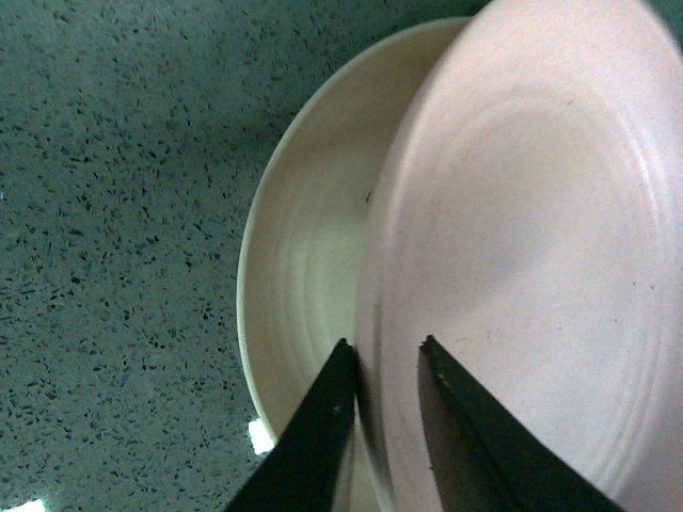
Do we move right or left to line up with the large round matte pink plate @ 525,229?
right
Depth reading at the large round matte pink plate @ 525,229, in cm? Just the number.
14.4
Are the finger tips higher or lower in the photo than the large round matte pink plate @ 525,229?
lower
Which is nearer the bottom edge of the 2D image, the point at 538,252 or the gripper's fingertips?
the gripper's fingertips
